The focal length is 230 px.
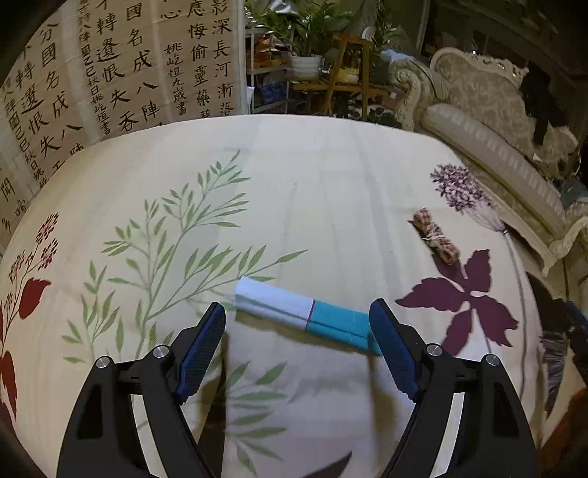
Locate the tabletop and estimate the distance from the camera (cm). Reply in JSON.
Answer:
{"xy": [312, 177], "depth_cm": 20.9}

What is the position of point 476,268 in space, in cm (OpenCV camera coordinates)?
(16.3, 1.9, 15.6)

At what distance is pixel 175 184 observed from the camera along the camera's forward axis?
19.8 centimetres

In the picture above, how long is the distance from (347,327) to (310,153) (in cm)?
18.7

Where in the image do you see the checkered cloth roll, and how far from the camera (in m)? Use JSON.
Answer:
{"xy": [435, 236], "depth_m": 0.160}

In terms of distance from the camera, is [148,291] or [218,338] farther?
[148,291]

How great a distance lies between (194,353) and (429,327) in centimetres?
14.2

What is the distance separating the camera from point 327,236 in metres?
0.168

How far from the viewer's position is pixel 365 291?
0.143m

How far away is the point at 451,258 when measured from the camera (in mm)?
153

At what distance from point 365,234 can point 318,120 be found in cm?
21.5

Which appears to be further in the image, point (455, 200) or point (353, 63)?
point (353, 63)

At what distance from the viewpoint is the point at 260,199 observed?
0.188 meters

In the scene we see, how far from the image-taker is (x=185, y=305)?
0.129 m

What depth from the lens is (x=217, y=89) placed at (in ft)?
2.304

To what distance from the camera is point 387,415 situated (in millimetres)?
96

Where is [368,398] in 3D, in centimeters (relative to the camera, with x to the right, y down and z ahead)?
(4.1, 8.6, 10.3)

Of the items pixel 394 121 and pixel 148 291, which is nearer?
pixel 148 291

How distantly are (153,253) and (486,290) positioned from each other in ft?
0.922
